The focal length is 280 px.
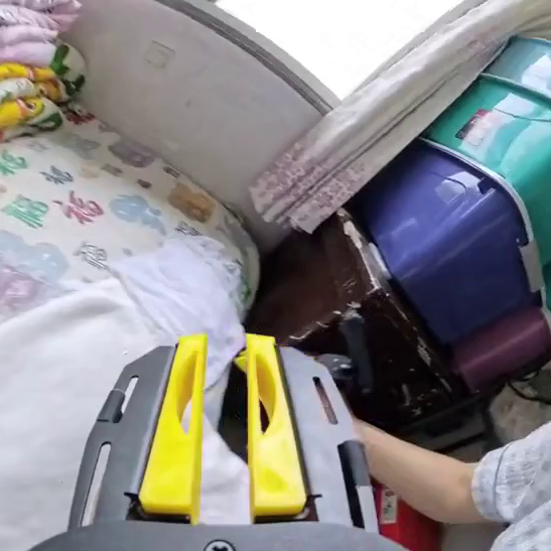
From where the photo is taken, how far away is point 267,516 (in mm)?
51

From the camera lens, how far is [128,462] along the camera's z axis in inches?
2.15

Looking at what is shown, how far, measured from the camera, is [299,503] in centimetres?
5.3

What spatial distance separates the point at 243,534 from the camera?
0.039 metres

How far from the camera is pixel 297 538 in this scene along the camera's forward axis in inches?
1.56

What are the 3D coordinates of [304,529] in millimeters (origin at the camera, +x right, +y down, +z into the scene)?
(8, 50, 42)

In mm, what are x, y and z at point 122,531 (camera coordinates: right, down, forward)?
(-29, 50, 34)

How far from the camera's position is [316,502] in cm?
5.3

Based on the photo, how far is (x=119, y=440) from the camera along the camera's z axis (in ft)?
0.197

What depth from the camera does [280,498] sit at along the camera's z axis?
0.053 meters

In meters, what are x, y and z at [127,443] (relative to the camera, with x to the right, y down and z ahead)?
(-0.039, 0.045, 0.060)

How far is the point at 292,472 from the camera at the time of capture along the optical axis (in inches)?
2.38
